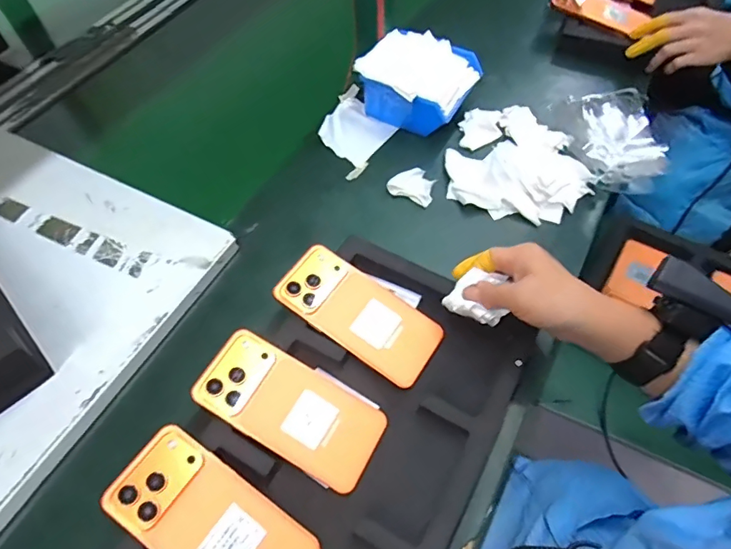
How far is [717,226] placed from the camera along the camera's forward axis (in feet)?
3.034

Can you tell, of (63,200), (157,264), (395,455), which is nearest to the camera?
(395,455)

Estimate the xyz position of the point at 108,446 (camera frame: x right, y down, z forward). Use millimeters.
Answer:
(-232, 155, 430)

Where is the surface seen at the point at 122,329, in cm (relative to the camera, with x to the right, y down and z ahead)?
(-24.7, 5.5, 48.2)

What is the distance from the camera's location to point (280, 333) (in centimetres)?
46.1

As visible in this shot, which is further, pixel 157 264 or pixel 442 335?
pixel 157 264

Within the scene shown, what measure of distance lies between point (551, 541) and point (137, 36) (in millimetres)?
939

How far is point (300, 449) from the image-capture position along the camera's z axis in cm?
40.5

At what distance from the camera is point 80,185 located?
59.7cm

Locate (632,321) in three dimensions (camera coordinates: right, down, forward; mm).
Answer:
(207, 36, 368)

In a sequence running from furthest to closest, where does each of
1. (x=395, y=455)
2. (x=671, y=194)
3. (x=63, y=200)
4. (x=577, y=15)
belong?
(x=671, y=194) → (x=577, y=15) → (x=63, y=200) → (x=395, y=455)

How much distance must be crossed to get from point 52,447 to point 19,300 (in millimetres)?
175

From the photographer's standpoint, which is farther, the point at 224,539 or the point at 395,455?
the point at 395,455

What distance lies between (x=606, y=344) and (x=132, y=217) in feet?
1.702

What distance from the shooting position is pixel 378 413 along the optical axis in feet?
1.420

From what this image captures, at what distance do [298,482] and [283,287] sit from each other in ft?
0.587

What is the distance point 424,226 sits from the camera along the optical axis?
0.581 metres

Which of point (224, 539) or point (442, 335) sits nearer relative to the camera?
point (224, 539)

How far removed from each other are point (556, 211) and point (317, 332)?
32.5cm

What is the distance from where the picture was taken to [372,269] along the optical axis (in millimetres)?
509

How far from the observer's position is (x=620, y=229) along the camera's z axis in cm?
79.1

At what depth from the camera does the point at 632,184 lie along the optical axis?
0.584 meters

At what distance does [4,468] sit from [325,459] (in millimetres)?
277
